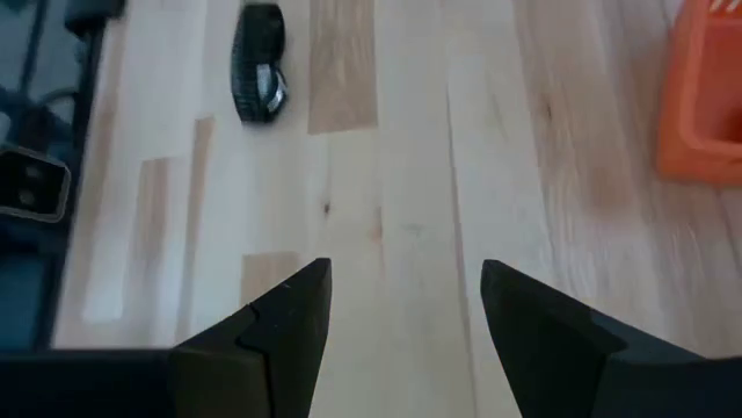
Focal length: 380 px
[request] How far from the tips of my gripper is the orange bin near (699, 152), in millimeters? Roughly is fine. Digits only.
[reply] 119
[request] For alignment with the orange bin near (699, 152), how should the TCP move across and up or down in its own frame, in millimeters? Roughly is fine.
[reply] right by 109; up by 28
